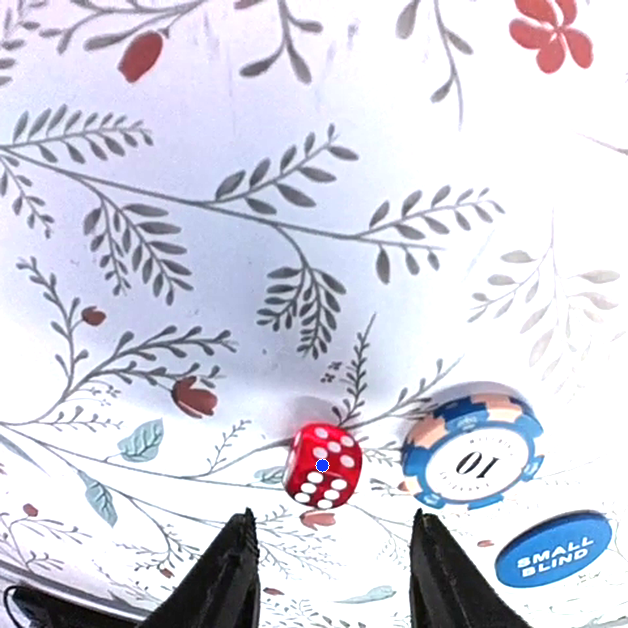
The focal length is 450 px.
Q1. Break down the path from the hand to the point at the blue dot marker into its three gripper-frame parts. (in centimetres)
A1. left 0.3, up 0.9, forward 1.4

